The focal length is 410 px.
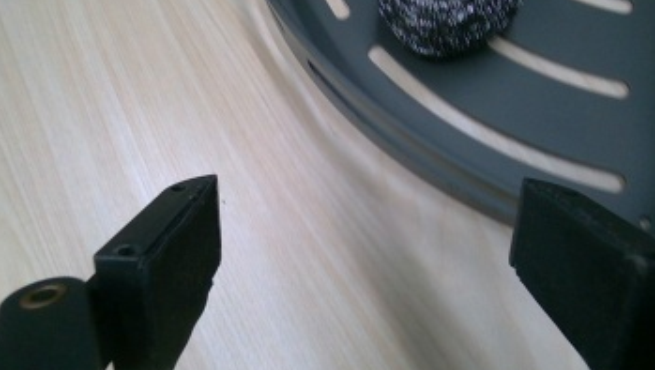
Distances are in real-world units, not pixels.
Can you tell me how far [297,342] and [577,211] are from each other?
4.70 inches

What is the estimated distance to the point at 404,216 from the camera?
16.9 centimetres

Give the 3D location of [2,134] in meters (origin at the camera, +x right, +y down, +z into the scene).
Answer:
(-0.167, -0.026, 0.207)

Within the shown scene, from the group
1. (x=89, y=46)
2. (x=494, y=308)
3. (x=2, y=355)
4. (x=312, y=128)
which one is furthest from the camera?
(x=89, y=46)

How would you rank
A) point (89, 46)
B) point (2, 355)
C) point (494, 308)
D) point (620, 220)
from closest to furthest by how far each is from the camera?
point (2, 355)
point (620, 220)
point (494, 308)
point (89, 46)

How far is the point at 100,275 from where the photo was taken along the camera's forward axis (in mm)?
65

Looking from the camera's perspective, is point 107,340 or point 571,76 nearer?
point 107,340

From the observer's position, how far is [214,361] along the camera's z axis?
168 millimetres

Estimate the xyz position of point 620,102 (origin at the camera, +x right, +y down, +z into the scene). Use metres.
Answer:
(0.120, -0.034, 0.165)

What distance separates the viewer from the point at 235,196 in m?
0.182

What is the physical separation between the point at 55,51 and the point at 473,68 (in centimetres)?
21.4

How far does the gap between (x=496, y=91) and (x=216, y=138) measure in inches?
4.97

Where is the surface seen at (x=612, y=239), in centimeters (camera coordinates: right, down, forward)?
(4.9, 0.9, 7.0)

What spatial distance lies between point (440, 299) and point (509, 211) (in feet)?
0.142

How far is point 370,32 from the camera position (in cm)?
18.9

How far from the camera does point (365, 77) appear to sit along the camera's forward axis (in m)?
0.183

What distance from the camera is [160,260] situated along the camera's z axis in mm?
69

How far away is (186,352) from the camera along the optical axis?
170 millimetres

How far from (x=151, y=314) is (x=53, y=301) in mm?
14

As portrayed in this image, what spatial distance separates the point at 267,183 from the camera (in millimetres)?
181

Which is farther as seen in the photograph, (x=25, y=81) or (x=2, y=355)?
(x=25, y=81)

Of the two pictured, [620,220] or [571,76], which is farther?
[571,76]

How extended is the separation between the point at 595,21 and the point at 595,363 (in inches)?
6.28
